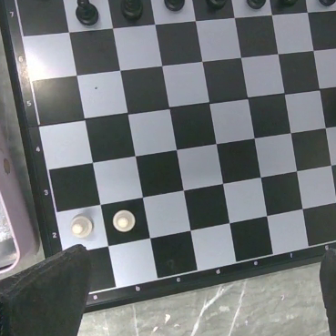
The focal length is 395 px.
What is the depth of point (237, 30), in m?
0.312
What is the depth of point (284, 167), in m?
0.323
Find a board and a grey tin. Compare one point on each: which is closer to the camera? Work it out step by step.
Board: pixel (198, 124), depth ≈ 30.7 cm
Grey tin: pixel (8, 216), depth ≈ 25.0 cm
Comparison: 25.0 < 30.7
Answer: grey tin
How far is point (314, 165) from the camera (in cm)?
32.9
